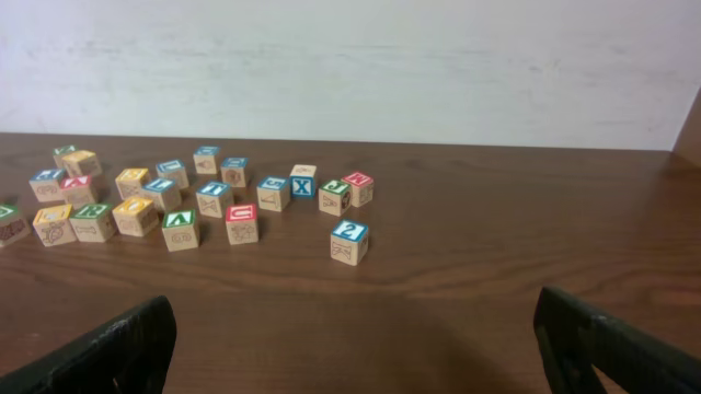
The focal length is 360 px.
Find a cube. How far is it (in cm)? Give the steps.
Position in the image: (352, 233)
Edges: (343, 261), (355, 222)
Span in pixels = sqrt((355 - 343)^2 + (261 - 222)^2) = 41 px
True span: about 4.0 cm
Distance = focal length * true span / span in pixels = 360 * 4.0 / 41 = 35.1 cm
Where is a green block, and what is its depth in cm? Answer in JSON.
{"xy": [176, 219], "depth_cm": 36.1}
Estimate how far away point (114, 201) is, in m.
0.442
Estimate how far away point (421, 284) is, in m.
0.335
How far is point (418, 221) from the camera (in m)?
0.422
